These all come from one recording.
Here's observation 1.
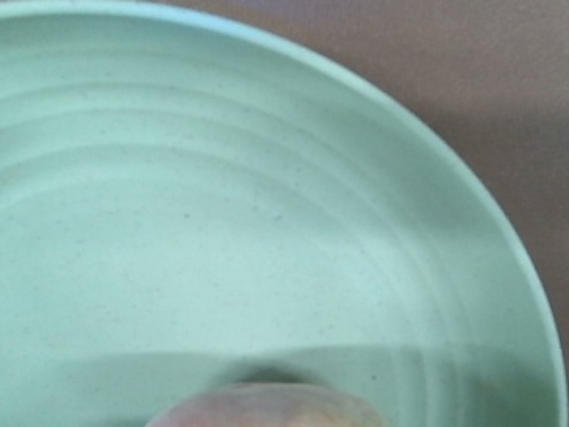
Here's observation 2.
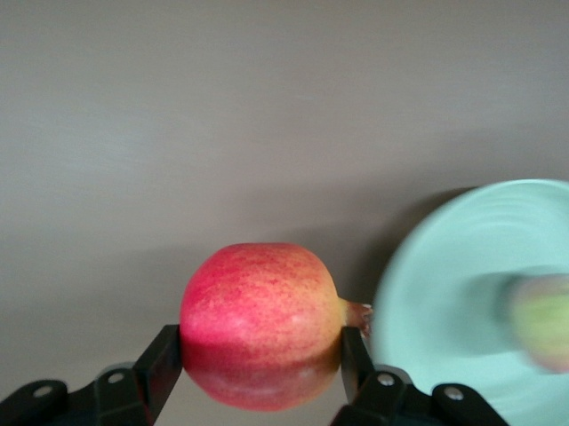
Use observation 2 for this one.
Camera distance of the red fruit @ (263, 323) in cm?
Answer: Approx. 12.3 cm
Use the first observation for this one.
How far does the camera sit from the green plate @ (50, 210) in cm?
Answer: Approx. 15.9 cm
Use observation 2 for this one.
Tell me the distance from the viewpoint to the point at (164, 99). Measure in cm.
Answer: Approx. 26.2 cm
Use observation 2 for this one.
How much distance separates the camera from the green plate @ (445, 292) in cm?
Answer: Approx. 29.0 cm
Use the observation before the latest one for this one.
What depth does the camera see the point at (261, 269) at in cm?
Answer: Approx. 16.2 cm
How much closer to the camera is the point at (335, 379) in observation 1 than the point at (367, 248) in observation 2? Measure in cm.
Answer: 11.7 cm
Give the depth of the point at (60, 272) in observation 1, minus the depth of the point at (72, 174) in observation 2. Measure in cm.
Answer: -10.1 cm
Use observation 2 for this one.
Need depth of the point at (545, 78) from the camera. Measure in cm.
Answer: Approx. 27.8 cm
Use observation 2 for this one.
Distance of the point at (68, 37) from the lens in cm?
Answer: Approx. 25.2 cm
